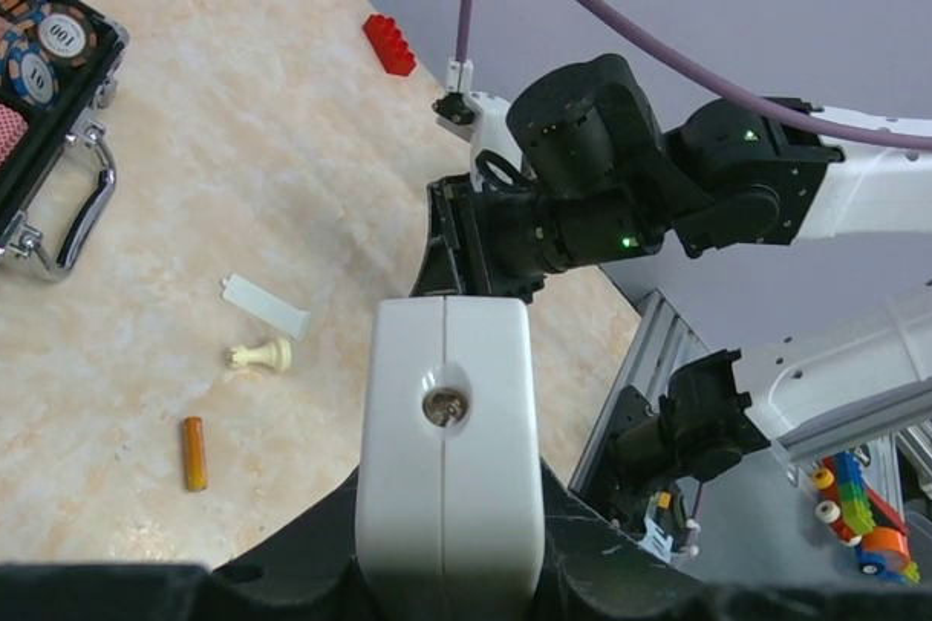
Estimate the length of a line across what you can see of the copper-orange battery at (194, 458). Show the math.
Physical size ≈ 4.2 cm
Endpoints: (191, 418), (197, 490)
Apparent size = √((197 − 191)² + (490 − 418)²) = 72 px
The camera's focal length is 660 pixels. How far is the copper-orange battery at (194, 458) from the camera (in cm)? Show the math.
Distance = focal length × physical size ÷ apparent size = 660 × 4.2 ÷ 72 = 38.5 cm
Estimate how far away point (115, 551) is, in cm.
33.8
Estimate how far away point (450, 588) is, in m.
0.08
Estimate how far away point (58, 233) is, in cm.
39.4
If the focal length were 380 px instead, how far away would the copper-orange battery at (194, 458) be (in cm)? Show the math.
Distance = focal length × physical size ÷ apparent size = 380 × 4.2 ÷ 72 = 22.2 cm
